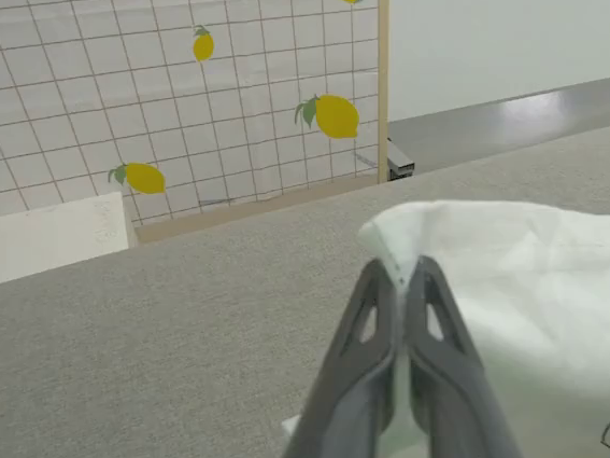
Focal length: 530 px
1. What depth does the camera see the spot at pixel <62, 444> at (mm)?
291 mm from the camera.
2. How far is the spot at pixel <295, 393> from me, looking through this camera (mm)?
Around 298 mm.
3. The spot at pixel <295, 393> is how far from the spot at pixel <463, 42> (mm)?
That's roughly 1061 mm.
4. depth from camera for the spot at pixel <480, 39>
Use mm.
The spot at pixel <480, 39> sits about 1163 mm away.
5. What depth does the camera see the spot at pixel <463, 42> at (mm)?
About 1155 mm.
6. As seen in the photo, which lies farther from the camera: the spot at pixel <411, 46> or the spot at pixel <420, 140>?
The spot at pixel <420, 140> is the more distant one.
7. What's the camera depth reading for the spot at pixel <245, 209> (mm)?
The depth is 1007 mm.
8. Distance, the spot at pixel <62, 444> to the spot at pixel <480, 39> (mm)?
Around 1154 mm, point to point.
